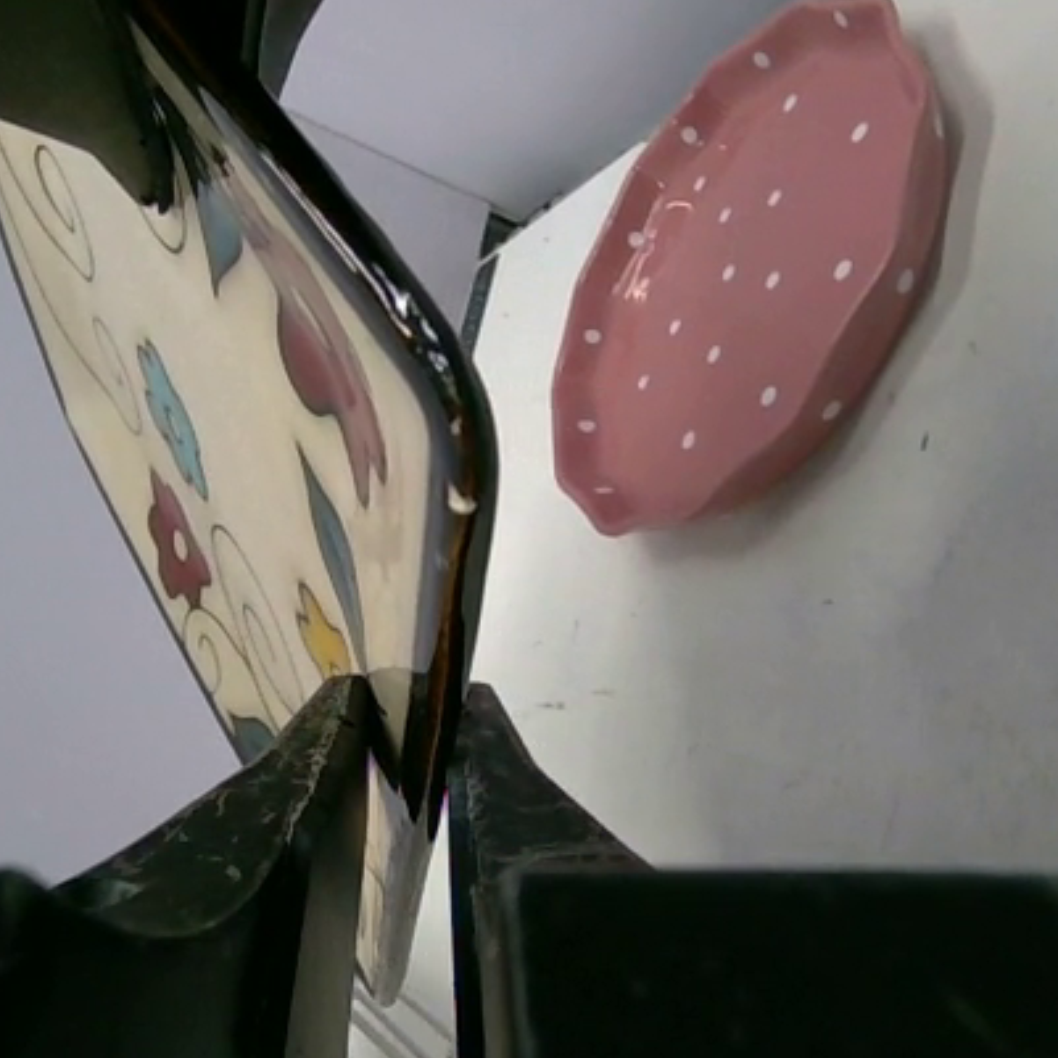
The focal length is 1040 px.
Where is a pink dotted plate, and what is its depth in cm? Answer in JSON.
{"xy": [766, 254], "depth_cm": 35.7}
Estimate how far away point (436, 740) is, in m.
0.113
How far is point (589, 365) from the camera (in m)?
0.447
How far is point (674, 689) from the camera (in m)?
0.353
